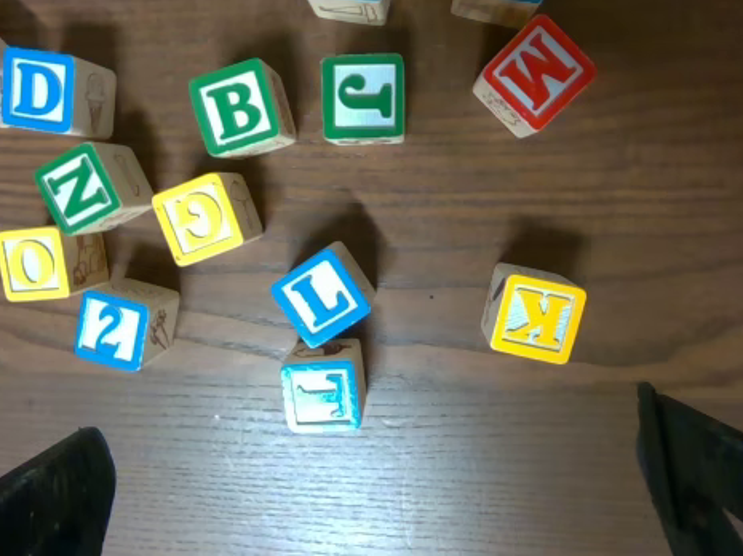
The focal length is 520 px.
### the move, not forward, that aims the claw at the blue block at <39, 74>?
left by 124 millimeters, up by 56 millimeters

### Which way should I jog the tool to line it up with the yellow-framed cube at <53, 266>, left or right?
left

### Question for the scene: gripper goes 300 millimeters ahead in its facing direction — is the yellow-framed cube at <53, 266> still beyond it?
no

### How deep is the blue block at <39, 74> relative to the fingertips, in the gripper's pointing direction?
141 millimeters

